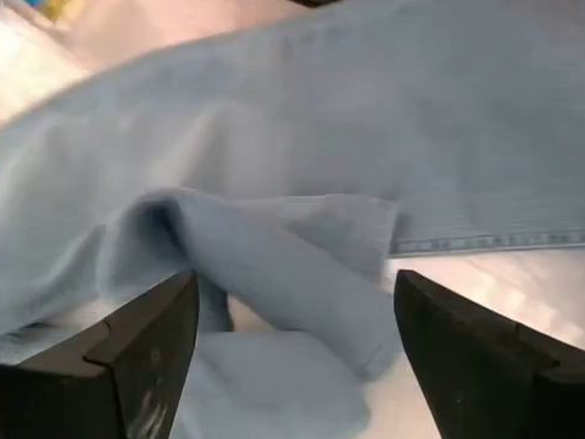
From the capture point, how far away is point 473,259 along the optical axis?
11.27 inches

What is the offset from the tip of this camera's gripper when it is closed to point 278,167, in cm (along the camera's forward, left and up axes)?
(21.5, 1.4, 6.1)

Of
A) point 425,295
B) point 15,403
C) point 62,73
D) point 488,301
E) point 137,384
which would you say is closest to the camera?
point 15,403

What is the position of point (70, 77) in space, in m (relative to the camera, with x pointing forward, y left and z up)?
(0.420, 0.250, 0.159)

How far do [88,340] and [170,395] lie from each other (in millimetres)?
25

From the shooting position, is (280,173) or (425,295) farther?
(280,173)

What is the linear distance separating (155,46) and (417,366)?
1.341 ft

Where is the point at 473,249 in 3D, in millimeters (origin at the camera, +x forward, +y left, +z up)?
(287, -126, -21)

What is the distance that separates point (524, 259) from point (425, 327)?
22.8 cm

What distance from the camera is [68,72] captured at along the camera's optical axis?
0.422m

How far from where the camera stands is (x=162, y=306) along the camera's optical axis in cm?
7.7

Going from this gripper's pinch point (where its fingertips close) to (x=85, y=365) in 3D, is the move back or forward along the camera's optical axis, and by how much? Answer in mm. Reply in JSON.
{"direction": "back", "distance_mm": 55}

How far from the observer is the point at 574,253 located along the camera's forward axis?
273 mm

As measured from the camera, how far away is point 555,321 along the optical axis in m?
0.268

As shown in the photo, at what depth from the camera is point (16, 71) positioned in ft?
1.458

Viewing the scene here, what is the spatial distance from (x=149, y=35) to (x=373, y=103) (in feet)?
0.824

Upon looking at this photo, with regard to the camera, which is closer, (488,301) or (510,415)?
(510,415)

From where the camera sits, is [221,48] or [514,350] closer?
[514,350]

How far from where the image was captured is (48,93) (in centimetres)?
42.3

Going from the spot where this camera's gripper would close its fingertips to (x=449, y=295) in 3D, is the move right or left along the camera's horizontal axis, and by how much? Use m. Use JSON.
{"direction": "right", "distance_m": 0.033}

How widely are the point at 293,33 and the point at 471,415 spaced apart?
0.342 meters

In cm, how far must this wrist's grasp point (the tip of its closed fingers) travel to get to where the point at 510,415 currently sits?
5.7

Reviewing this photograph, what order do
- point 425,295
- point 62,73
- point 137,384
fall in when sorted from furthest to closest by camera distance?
point 62,73 → point 425,295 → point 137,384

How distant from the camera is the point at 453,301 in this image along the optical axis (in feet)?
0.281

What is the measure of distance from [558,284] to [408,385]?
0.390 ft

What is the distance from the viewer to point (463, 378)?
77 mm

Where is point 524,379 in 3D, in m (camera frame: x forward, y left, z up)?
(0.062, -0.035, -0.024)
